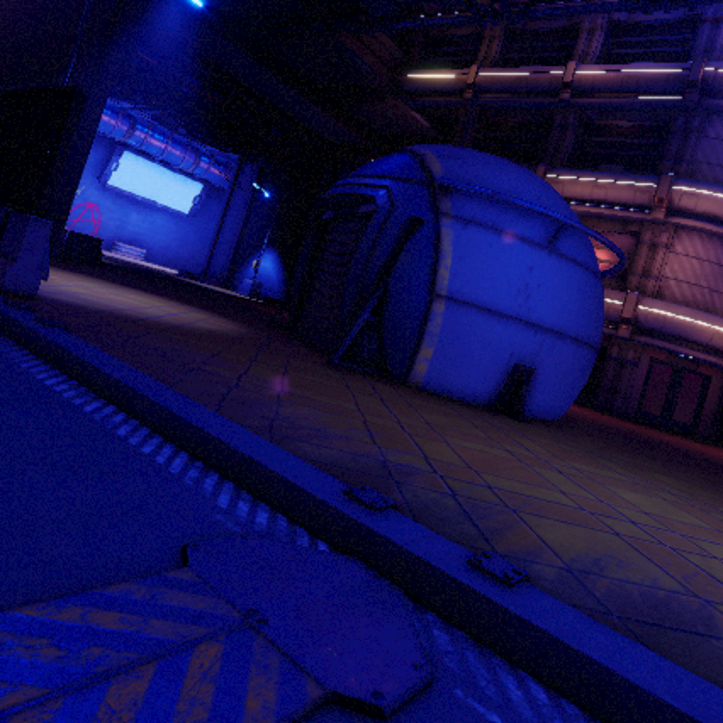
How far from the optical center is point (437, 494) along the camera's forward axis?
3797 mm

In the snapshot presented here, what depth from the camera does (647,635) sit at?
8.33 ft

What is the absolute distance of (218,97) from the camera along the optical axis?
81.0ft

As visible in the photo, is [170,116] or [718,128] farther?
[170,116]

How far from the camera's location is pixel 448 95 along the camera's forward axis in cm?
2565

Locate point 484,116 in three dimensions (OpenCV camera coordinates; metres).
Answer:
(6.08, -12.09, 24.99)

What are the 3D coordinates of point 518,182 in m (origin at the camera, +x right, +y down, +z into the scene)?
(3.16, -3.61, 10.28)

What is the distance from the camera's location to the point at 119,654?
1718 millimetres

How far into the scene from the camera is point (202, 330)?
9305 millimetres

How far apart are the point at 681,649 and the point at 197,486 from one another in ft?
8.16

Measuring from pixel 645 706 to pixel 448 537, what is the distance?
4.05 ft

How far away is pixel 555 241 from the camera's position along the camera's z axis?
9.97 metres

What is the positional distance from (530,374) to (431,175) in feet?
13.9

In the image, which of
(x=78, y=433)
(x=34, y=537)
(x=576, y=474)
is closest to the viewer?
(x=34, y=537)

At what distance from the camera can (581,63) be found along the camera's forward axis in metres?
22.0

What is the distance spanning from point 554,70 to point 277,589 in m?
25.6

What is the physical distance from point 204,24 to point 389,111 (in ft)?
27.2

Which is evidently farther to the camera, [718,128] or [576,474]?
[718,128]

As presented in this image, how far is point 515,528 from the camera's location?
3539 millimetres

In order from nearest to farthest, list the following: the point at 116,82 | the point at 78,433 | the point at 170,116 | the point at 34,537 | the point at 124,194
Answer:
the point at 34,537
the point at 78,433
the point at 116,82
the point at 170,116
the point at 124,194

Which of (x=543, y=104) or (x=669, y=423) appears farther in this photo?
(x=543, y=104)

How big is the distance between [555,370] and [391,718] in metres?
9.23

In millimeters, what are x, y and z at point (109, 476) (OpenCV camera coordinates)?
(-1246, 550, 2948)
